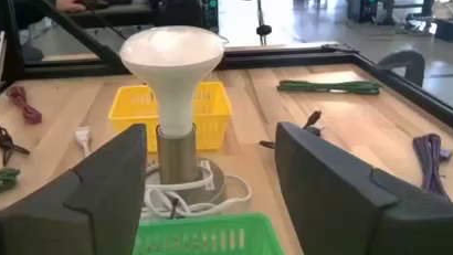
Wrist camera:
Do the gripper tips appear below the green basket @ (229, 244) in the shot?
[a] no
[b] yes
[a]
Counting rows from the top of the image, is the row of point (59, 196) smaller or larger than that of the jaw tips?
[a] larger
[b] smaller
[a]
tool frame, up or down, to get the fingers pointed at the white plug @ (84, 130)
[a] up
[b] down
[b]
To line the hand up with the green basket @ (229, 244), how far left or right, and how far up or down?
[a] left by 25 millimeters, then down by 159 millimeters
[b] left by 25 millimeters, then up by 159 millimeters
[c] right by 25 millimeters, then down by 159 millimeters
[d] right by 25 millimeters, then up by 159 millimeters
[c]
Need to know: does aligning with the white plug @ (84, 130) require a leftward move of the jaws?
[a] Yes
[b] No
[a]
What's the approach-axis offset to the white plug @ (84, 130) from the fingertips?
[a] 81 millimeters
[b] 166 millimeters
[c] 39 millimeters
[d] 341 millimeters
[d]
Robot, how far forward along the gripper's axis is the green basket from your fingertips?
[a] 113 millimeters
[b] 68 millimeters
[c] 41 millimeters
[a]
